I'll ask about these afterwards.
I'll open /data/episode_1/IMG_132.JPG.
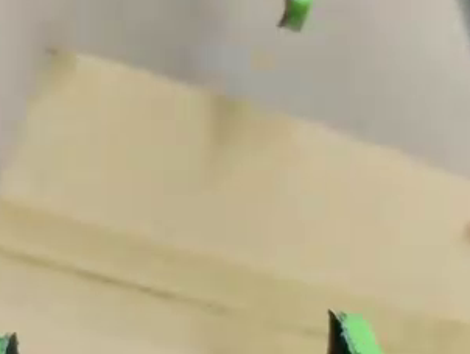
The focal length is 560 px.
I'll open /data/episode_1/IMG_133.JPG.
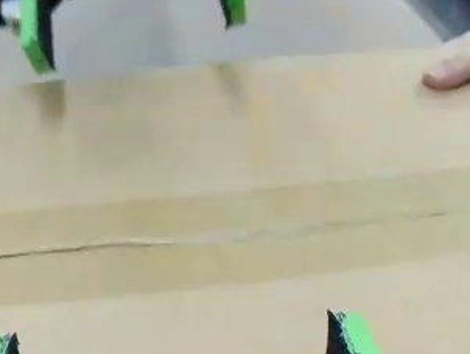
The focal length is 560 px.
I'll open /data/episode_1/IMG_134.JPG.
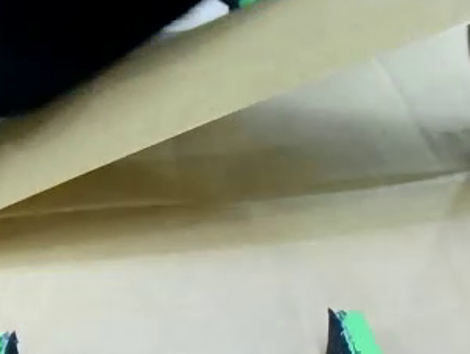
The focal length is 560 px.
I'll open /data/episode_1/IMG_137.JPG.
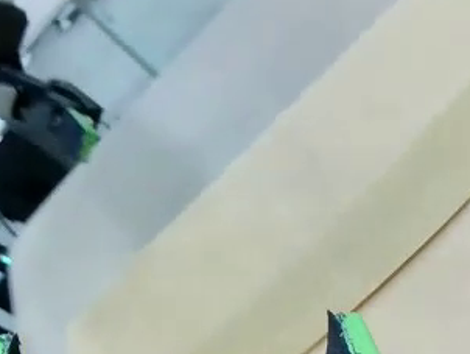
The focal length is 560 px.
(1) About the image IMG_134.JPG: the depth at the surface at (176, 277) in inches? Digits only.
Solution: 6.5
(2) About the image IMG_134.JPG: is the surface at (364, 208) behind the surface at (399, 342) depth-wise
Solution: Yes.
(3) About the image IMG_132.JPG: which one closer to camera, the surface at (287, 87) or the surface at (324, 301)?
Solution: surface at (324, 301)
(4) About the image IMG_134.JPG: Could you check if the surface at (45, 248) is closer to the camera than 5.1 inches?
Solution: No.
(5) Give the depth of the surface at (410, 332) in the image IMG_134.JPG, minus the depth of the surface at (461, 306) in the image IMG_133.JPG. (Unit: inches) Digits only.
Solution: -1.7
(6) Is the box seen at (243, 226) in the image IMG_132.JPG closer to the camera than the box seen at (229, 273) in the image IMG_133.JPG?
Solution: No.
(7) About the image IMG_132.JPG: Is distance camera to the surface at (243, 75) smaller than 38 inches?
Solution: Yes.
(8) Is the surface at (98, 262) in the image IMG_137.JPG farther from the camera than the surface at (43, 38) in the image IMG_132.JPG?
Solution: Yes.
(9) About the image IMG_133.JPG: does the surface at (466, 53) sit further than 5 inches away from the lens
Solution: Yes.
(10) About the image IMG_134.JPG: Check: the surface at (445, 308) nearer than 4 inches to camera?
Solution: No.
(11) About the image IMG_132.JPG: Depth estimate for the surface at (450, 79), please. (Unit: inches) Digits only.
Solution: 23.0
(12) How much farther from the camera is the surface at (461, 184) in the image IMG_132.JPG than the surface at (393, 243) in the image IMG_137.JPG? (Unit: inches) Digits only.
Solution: 4.2
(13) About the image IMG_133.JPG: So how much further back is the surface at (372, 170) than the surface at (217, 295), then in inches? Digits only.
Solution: 1.9
